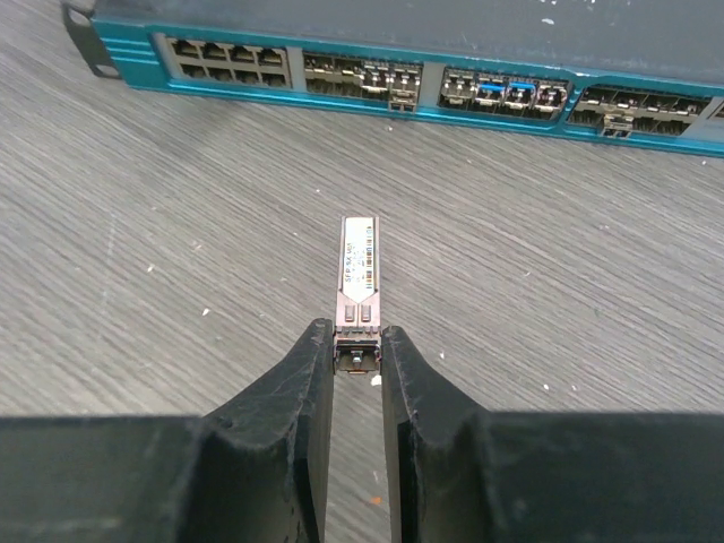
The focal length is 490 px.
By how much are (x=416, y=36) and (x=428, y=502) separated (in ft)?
0.708

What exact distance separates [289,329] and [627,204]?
174 millimetres

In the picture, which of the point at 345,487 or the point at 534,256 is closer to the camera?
the point at 345,487

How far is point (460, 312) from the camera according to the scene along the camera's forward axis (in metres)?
0.213

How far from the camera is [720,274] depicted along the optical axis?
0.729 feet

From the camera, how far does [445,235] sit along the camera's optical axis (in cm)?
22.9

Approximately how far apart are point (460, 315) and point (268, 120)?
0.141m

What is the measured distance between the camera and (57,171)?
24.3 centimetres

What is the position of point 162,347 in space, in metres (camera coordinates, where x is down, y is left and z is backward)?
(0.032, 0.084, -0.206)

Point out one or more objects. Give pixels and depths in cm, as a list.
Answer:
- bench (120, 283): 21.8 cm
- switch port (363, 79): 23.1 cm
- plug (359, 266): 15.1 cm

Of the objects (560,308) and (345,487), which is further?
(560,308)

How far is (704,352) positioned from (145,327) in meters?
0.240

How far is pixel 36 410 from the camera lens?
19.5cm

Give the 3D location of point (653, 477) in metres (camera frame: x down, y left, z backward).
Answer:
(0.014, -0.019, -0.032)

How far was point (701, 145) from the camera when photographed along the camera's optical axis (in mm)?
245

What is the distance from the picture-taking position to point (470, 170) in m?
0.245

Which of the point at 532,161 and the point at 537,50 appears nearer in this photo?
the point at 537,50

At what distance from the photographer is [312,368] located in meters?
0.105
